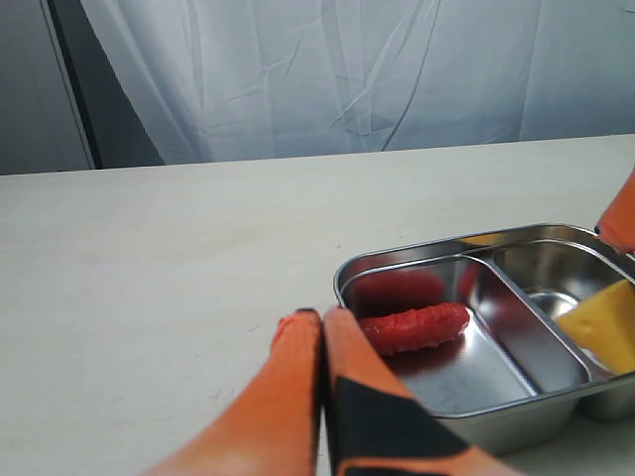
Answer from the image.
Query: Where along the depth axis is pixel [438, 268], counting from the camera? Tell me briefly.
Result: Looks like 38.3 centimeters.
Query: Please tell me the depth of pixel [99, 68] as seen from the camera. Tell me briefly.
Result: Close to 93.7 centimeters.
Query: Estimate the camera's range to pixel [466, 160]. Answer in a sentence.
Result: It's 65.5 centimeters away.
